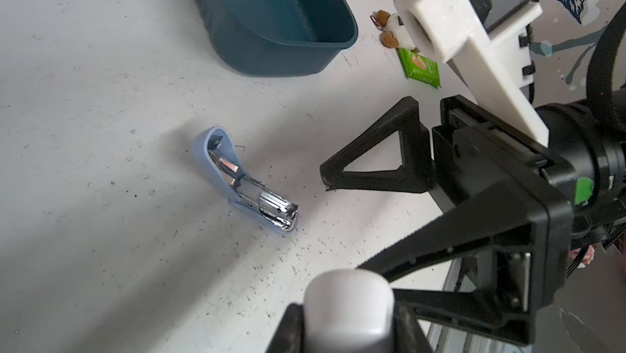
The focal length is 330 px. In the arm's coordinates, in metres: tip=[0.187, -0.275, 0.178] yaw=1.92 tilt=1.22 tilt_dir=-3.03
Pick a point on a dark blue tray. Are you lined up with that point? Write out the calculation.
Dark blue tray: at (279, 21)
Spot straight below the gripper: (343, 320)
Error right in the picture ≈ 0.004 m
Error up in the picture ≈ 0.342 m
Picture right, in the arm's axes = (cos(yaw), sin(yaw)) = (cos(1.92), sin(1.92)) = (-0.342, 0.940)
Picture up, in the arm's axes = (-sin(yaw), cos(yaw)) = (-0.940, -0.342)
Move = error right × picture right + error up × picture up = 0.004 × (-0.342, 0.940) + 0.342 × (-0.940, -0.342) = (-0.323, -0.113) m
Target = tip + move = (0.187, -0.275) + (-0.323, -0.113) = (-0.136, -0.388) m
Length of the move = √((-0.323)² + (-0.113)²) = 0.342 m
Lined up (within 0.02 m)? 0.342 ≥ 0.02, so no
